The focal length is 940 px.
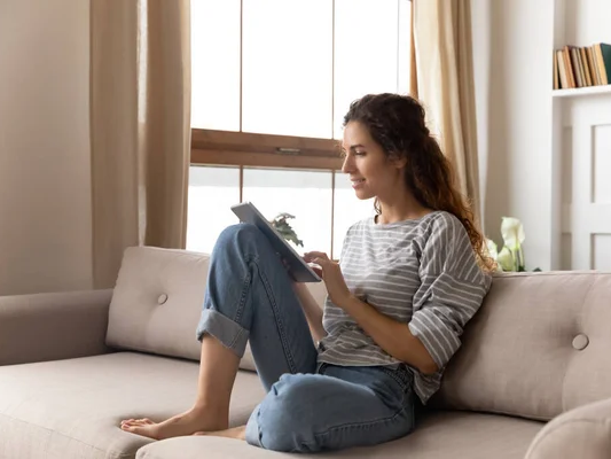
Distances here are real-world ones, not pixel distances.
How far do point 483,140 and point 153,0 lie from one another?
2.09 metres

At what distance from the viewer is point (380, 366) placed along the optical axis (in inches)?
76.2

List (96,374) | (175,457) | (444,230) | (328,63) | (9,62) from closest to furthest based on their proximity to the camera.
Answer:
(175,457) < (444,230) < (96,374) < (9,62) < (328,63)

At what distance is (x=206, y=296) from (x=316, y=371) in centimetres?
28

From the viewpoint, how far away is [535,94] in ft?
14.9

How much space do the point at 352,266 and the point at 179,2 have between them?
5.11 feet

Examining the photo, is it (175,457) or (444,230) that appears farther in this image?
(444,230)

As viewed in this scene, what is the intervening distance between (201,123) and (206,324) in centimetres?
187

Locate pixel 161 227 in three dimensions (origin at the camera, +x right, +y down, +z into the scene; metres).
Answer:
(-0.50, -0.01, 3.30)

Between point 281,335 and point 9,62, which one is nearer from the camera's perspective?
point 281,335

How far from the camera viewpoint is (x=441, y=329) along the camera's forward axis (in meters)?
1.90

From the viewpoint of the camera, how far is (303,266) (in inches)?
79.1

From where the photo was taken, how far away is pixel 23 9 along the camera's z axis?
3187 millimetres

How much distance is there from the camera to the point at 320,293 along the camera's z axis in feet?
7.91

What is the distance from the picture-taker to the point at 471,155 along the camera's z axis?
450cm

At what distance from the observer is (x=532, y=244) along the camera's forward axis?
4.56 meters

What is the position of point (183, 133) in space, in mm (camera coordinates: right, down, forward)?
(-426, -336, 3317)

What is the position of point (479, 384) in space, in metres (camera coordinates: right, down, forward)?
(0.36, 0.32, 1.94)

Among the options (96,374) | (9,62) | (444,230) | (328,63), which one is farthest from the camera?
(328,63)

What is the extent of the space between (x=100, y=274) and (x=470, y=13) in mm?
2355

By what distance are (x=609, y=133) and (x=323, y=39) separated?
1.39 meters

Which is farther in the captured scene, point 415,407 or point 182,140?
point 182,140

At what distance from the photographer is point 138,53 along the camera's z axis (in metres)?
3.23
